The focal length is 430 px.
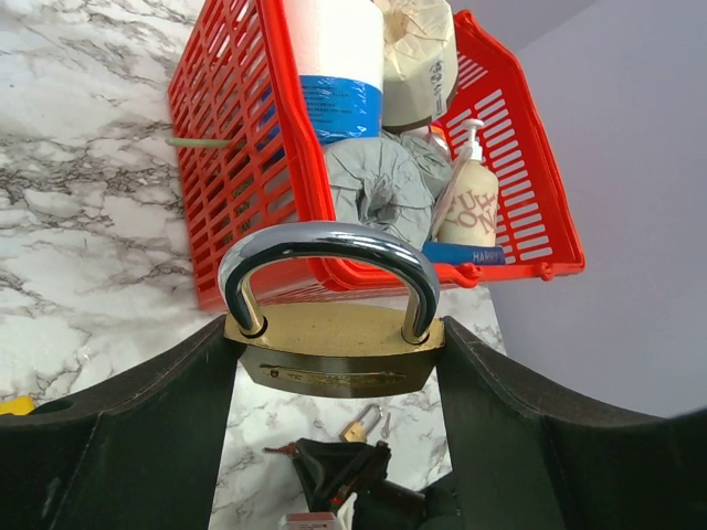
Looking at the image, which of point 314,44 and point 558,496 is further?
point 314,44

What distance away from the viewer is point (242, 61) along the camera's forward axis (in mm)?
334

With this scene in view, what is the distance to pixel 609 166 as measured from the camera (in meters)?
0.753

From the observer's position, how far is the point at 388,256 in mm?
95

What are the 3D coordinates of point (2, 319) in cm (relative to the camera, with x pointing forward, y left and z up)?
(32.1, 26.6, -3.7)

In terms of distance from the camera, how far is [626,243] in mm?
733

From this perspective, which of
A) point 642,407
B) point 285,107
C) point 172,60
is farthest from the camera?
point 642,407

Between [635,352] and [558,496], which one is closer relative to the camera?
[558,496]

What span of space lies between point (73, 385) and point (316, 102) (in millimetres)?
290

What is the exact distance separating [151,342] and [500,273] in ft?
1.061

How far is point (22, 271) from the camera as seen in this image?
1.110 feet

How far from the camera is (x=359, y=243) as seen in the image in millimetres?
94

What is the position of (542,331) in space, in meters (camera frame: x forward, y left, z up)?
(0.834, -0.361, -0.119)

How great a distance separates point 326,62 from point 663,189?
0.653 meters

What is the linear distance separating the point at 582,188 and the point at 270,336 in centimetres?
80.6

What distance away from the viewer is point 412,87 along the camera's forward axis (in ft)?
1.346

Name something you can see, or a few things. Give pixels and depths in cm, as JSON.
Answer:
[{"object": "large brass padlock", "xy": [331, 351], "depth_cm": 12.5}]

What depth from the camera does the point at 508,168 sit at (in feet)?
2.002
